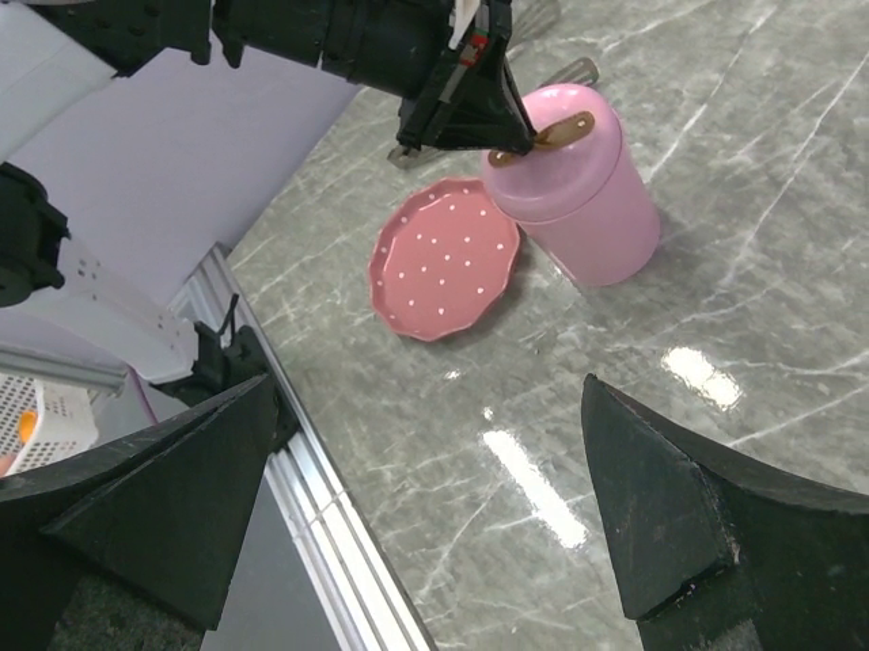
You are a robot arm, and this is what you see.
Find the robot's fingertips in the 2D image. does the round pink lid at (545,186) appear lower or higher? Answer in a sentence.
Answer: The round pink lid at (545,186) is higher in the 2D image.
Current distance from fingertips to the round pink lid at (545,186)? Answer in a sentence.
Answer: Distance from the claw tips to the round pink lid at (545,186) is estimated at 26.8 cm.
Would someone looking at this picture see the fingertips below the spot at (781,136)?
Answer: Yes.
